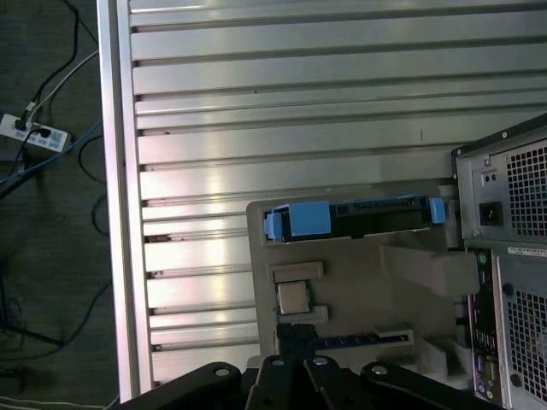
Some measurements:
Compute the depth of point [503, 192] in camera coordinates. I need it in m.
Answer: 0.33 m
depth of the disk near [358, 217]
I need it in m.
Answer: 0.22 m
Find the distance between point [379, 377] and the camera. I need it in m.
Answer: 0.10 m
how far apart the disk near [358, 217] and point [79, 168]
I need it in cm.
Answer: 125 cm
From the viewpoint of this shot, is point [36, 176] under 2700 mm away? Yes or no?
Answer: yes
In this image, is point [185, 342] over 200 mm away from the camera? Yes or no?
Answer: yes
